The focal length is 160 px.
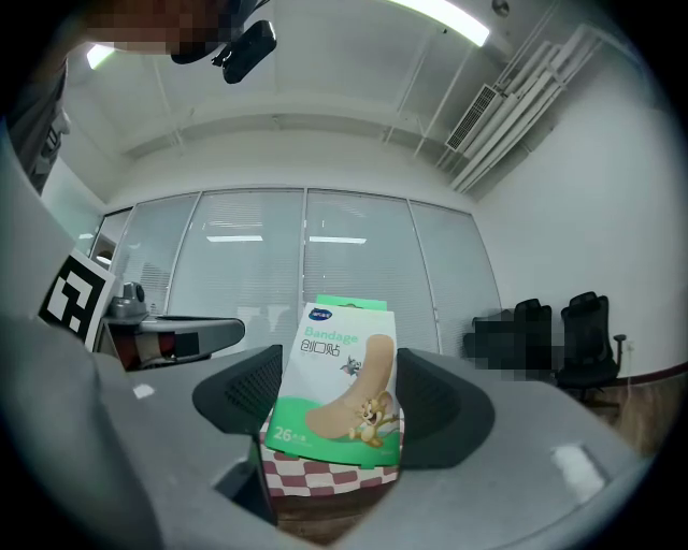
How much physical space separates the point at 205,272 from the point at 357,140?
2239 mm

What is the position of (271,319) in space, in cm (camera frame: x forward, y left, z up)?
(97.6, 47.1, -29.4)

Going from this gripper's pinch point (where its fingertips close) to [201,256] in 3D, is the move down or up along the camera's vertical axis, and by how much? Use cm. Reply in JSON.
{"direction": "up", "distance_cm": 19.1}

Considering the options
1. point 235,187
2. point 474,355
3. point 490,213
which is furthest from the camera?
point 490,213

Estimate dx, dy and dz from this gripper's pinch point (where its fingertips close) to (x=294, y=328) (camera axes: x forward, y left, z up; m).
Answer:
(0.878, 0.315, -0.293)

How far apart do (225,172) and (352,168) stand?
133.2 centimetres

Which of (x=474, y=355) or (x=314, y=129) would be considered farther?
(x=314, y=129)

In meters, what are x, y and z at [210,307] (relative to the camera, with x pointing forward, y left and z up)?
(0.916, 0.920, -0.231)

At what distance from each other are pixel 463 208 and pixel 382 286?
1.581 metres

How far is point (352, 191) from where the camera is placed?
1421mm

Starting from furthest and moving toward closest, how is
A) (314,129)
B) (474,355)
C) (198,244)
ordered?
1. (314,129)
2. (198,244)
3. (474,355)

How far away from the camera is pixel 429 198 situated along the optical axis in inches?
62.84

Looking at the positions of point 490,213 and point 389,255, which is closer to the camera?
point 389,255

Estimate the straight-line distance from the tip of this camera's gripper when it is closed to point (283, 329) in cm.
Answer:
99.0

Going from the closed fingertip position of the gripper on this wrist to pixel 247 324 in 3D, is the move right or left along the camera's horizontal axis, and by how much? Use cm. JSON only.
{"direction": "left", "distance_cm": 61.8}

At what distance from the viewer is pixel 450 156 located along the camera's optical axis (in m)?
1.645

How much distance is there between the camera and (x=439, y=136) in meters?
1.545

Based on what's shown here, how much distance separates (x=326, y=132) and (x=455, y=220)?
1.946 m

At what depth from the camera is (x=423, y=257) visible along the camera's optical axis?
131.8cm

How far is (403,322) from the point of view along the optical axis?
3.630ft

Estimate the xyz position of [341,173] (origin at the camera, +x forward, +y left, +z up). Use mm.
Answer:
(1487, 32, 1017)

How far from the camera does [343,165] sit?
1.533 m

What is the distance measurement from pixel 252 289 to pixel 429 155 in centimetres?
271.4

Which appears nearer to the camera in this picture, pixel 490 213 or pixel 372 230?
pixel 372 230

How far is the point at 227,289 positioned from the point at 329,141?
196.8cm

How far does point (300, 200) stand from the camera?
1313 millimetres

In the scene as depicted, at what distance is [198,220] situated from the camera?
108.7cm
